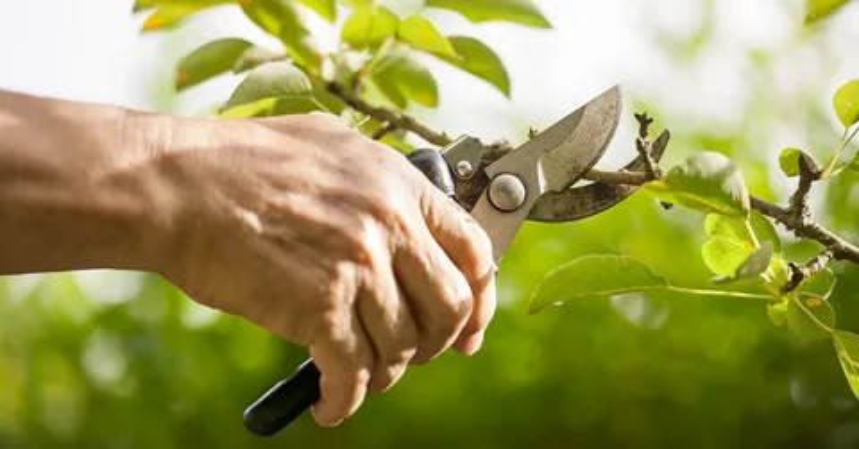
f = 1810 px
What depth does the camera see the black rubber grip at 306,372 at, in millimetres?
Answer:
733 mm.
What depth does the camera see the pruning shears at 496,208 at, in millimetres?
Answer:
771 mm.
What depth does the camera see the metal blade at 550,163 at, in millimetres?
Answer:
769 mm.
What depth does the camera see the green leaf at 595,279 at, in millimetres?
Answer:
721 mm.
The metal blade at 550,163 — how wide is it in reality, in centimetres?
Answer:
2.6 cm.
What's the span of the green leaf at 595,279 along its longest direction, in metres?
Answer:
0.051 m.
